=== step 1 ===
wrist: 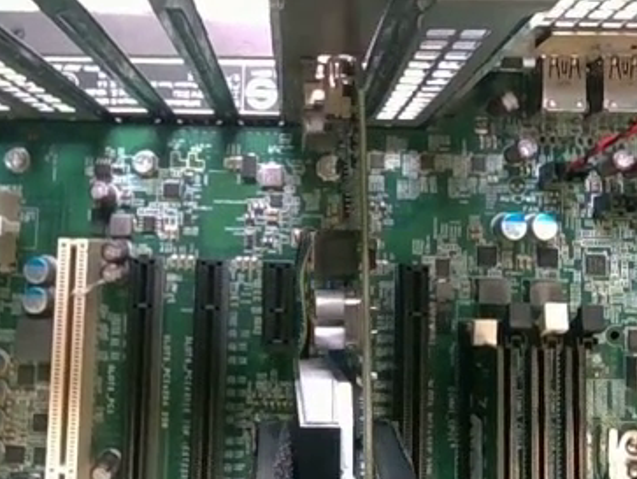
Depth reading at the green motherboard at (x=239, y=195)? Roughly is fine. roughly 9 inches
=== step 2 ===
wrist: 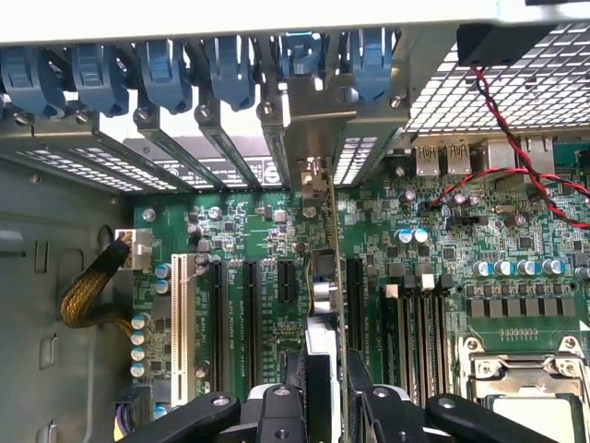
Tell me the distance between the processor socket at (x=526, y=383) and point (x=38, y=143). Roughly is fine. roughly 10 inches
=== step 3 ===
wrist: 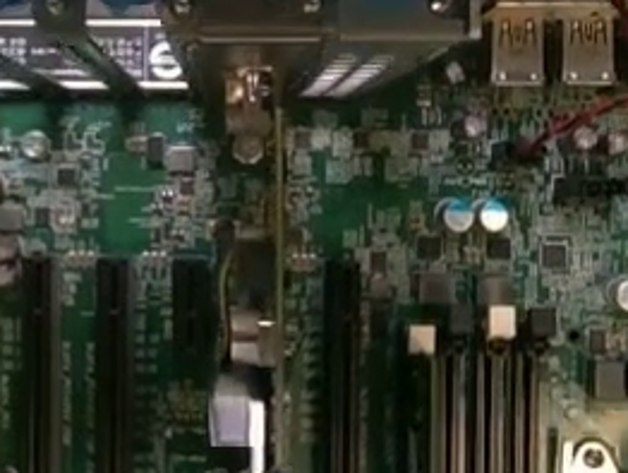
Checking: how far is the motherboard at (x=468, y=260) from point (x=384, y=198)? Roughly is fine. roughly 1 inch
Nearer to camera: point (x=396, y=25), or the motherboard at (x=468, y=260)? point (x=396, y=25)
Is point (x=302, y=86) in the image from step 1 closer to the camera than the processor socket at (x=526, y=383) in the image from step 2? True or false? true
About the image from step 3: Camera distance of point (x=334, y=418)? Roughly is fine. roughly 10 inches
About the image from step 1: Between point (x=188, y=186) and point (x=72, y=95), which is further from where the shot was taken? point (x=188, y=186)
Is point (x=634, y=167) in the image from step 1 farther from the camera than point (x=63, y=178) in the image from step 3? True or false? false
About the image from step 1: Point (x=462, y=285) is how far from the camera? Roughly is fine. roughly 9 inches
